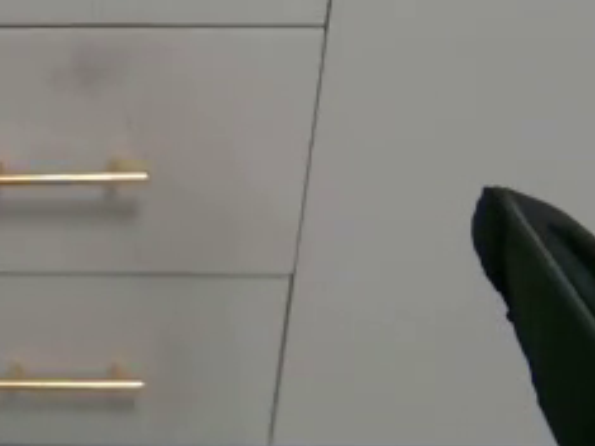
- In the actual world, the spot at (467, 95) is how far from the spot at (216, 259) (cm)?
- 24.1 cm
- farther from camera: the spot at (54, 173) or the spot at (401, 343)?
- the spot at (401, 343)
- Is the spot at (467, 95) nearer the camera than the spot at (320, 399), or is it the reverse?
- the spot at (467, 95)
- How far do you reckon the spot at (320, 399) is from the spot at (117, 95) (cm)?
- 40.0 cm
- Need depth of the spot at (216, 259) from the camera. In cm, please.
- 72.5 cm
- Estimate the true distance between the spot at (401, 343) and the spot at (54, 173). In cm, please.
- 37.9 cm
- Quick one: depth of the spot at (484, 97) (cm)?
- 68.3 cm
